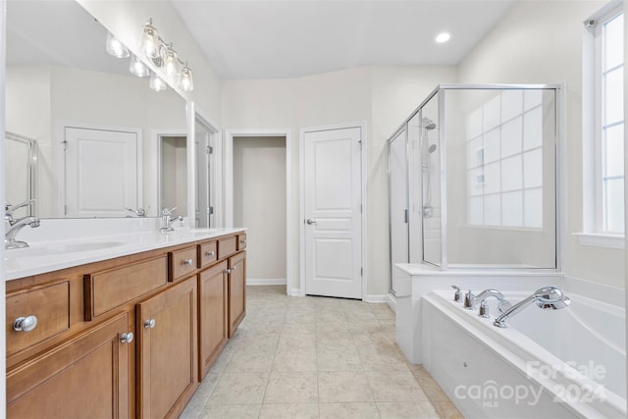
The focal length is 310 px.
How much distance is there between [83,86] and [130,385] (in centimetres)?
138

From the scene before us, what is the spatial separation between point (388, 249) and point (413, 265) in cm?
109

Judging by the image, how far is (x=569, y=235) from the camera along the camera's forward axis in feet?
6.23

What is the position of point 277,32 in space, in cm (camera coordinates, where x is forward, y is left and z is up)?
(278, 33, 158)

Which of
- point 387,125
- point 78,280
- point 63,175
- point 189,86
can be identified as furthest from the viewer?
point 387,125

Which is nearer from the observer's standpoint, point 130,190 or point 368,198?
point 130,190

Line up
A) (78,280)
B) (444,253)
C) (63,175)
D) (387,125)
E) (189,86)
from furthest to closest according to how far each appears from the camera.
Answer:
1. (387,125)
2. (189,86)
3. (444,253)
4. (63,175)
5. (78,280)

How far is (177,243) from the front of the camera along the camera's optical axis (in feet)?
4.28

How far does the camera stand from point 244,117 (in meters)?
3.67

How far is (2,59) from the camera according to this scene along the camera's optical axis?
19.6 inches

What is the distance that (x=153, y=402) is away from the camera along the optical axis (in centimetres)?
109

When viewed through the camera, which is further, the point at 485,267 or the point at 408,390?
the point at 485,267

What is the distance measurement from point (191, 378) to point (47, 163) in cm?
113

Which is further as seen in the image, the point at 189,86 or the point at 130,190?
the point at 189,86

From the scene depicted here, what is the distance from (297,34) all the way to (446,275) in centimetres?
238

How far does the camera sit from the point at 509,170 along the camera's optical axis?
2279 millimetres

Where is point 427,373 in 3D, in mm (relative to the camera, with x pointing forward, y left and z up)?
(1823, -664, -959)

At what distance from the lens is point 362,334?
2.44m

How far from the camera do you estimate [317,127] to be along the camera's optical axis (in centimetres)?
356

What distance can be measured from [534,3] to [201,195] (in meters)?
3.09

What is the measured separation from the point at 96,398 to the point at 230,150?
3.11 metres

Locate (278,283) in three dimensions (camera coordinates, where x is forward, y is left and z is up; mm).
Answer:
(4285, 493, -1013)

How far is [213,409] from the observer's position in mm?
1500
